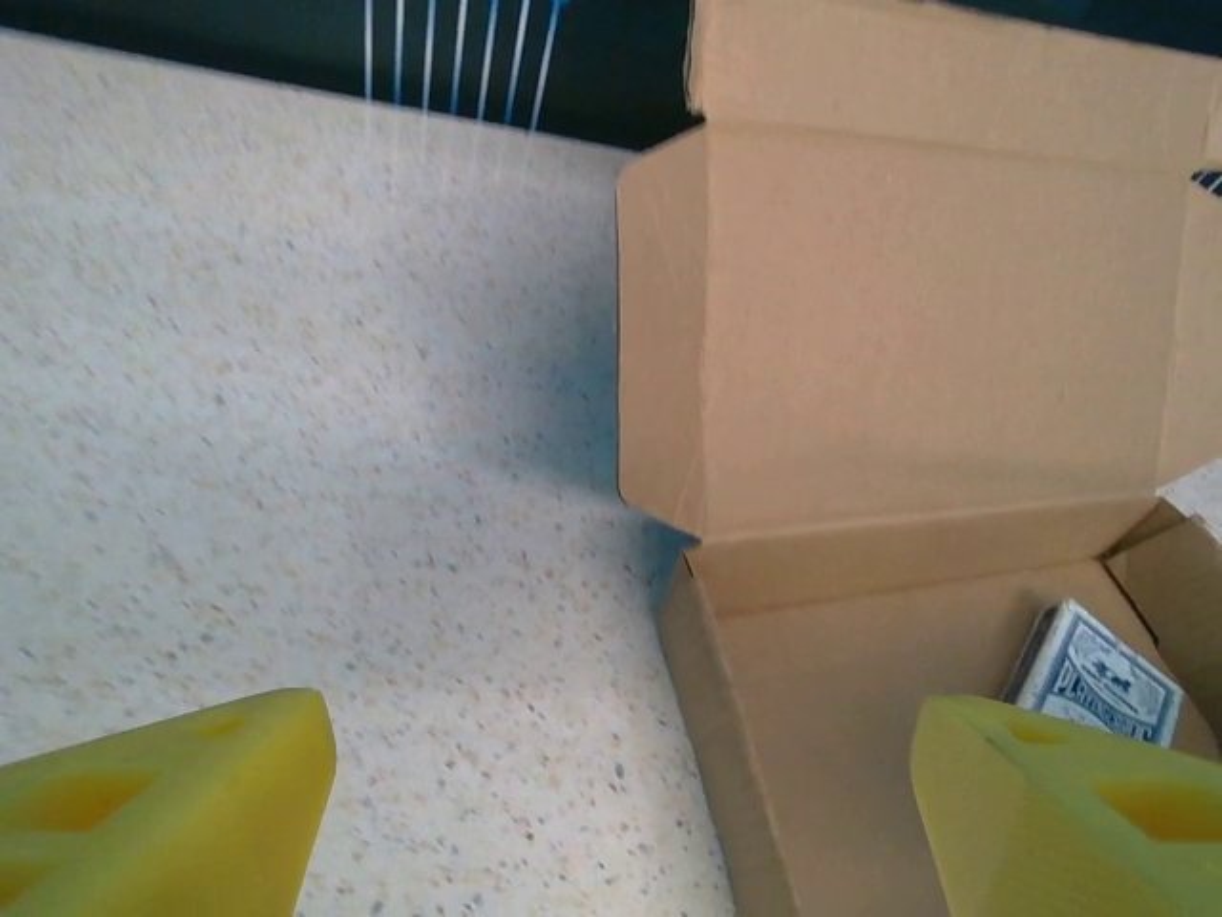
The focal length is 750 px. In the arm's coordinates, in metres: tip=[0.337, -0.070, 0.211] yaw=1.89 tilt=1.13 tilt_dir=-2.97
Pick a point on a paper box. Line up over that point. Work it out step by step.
Paper box: pixel (898, 383)
Going straight down, the gripper lands at: (453, 896)
Gap right in the picture ≈ 0.150 m
Gap up in the picture ≈ 0.184 m
Picture right, in the arm's axes = (cos(yaw), sin(yaw)) = (cos(1.89), sin(1.89)) = (-0.314, 0.949)
Picture up, in the arm's axes = (-sin(yaw), cos(yaw)) = (-0.949, -0.314)
Move = gap right · picture right + gap up · picture up = 0.150 · (-0.314, 0.949) + 0.184 · (-0.949, -0.314) = (-0.222, 0.085) m
Target = tip + move = (0.337, -0.070) + (-0.222, 0.085) = (0.115, 0.015) m
Distance to move = √((-0.222)² + 0.085²) = 0.238 m
Lined up to begin with (within 0.02 m)? 0.238 ≥ 0.02, so no
